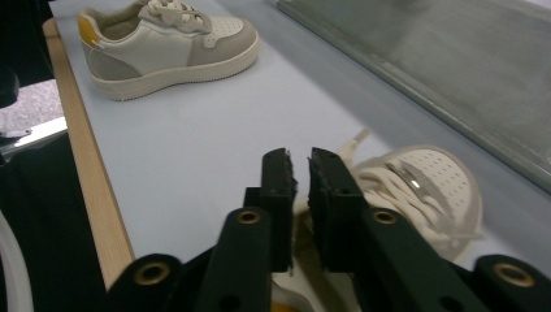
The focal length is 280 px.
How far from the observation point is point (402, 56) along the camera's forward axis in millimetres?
298

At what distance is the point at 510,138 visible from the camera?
0.737 ft

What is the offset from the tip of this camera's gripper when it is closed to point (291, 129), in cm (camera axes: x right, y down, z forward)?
(0.5, -2.9, 12.7)

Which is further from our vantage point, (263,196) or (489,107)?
(489,107)

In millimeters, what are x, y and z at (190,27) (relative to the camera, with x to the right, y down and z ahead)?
(-73, -111, 244)

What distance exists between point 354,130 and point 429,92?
0.284 feet

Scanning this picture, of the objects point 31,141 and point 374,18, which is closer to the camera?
point 374,18

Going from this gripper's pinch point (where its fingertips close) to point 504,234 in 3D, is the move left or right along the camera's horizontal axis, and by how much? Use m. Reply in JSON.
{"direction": "right", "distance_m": 0.137}

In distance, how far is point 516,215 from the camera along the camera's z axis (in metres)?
0.186

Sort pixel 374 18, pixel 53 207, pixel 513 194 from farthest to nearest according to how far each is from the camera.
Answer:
pixel 374 18, pixel 53 207, pixel 513 194

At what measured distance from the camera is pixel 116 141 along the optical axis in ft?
0.770

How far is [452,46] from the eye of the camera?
308 millimetres

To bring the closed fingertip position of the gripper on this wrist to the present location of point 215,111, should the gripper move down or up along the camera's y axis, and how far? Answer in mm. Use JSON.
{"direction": "up", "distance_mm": 47}

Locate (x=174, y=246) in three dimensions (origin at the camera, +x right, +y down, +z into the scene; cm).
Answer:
(-6.4, 5.8, 17.9)

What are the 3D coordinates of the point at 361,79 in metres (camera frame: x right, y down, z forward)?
(0.086, -0.075, 0.279)

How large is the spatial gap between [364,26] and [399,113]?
0.150 m

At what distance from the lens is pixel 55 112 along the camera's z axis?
1.219m

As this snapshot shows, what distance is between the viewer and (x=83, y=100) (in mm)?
268

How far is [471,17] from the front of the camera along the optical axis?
1.136 feet

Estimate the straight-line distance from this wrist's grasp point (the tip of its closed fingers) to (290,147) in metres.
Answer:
0.115

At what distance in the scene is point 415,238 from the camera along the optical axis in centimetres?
6.1

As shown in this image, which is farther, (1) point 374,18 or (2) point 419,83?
(1) point 374,18

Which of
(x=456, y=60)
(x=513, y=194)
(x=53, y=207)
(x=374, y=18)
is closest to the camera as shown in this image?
(x=513, y=194)

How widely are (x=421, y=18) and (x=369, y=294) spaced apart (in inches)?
15.07

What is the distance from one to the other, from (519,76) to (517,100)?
1.61 inches

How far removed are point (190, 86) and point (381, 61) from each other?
0.196 m

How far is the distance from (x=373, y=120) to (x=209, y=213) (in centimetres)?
15.6
